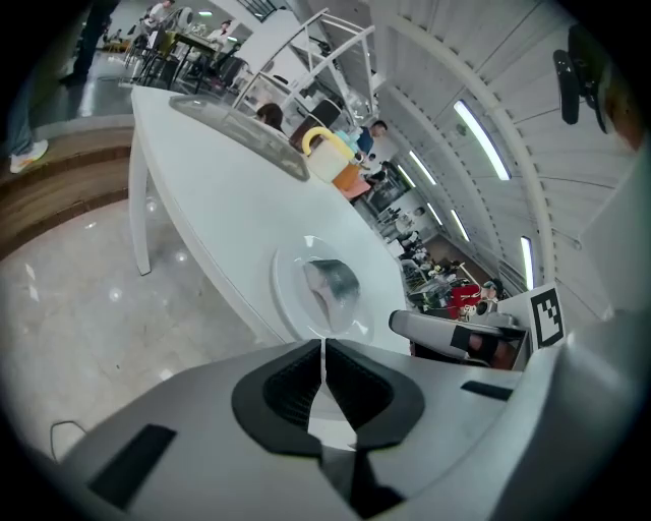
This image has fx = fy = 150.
plate in frame: Yes
lens-to-spot at (305, 218) distance (mm): 243
